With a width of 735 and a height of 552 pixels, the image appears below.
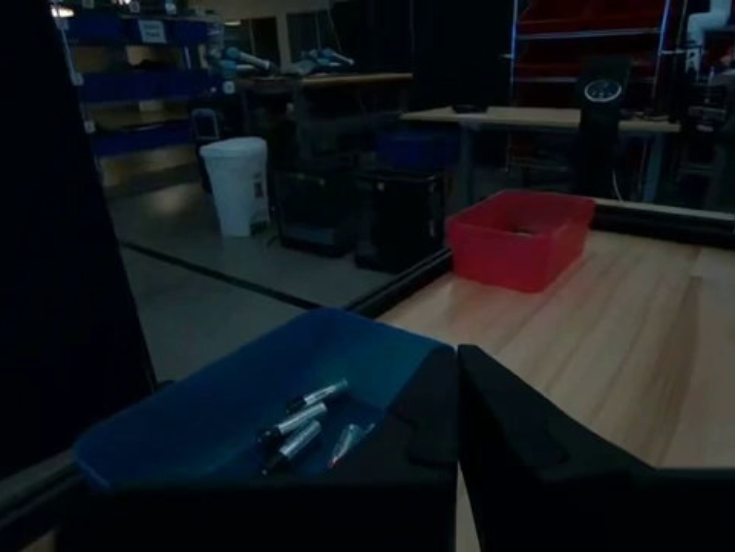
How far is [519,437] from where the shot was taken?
0.063 m

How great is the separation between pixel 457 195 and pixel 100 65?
11.111 feet

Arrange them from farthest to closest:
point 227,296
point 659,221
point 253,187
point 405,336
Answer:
point 253,187 → point 227,296 → point 659,221 → point 405,336

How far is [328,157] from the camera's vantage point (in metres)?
3.591

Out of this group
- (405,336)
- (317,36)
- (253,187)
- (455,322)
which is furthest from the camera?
(317,36)

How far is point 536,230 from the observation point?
667 mm

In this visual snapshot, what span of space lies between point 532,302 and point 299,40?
4.761 meters

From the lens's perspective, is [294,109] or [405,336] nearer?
[405,336]

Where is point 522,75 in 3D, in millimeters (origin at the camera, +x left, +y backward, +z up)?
(-1229, -3821, 1579)

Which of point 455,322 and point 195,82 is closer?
point 455,322

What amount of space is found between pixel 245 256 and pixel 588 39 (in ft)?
9.401

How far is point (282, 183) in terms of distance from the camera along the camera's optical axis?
126.16 inches

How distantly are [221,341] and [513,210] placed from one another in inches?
69.89

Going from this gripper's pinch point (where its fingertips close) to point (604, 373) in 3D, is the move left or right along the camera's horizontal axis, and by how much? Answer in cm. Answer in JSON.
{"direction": "right", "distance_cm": 17.0}

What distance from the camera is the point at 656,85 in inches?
120.29

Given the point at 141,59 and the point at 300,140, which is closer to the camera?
the point at 300,140

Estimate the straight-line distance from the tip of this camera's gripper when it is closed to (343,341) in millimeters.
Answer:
263

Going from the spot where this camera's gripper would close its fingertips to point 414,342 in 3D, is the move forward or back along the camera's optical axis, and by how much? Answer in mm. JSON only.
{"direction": "forward", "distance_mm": 215}

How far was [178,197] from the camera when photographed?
4.780 metres

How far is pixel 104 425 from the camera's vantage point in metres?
0.277

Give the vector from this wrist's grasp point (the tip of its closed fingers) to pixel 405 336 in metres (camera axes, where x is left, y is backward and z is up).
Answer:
(-0.005, -0.220, -0.020)

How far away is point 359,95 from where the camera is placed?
3815mm

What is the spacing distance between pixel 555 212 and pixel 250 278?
2378 millimetres

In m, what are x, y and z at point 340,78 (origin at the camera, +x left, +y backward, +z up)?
(0.186, -3.597, 1.413)

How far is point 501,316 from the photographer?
18.97 inches

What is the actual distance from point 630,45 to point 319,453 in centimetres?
392.5

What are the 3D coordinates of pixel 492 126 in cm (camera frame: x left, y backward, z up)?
(-75.4, -293.7, 90.0)
